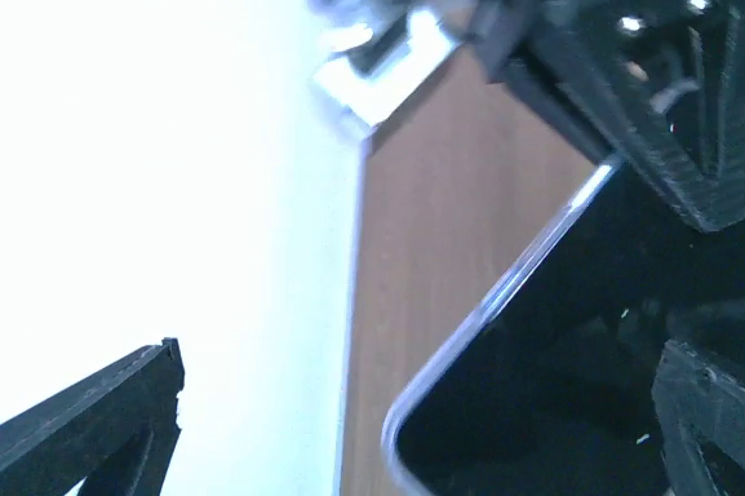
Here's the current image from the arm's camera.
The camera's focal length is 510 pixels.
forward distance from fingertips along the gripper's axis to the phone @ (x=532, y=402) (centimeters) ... 3
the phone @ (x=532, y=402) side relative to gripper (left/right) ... right
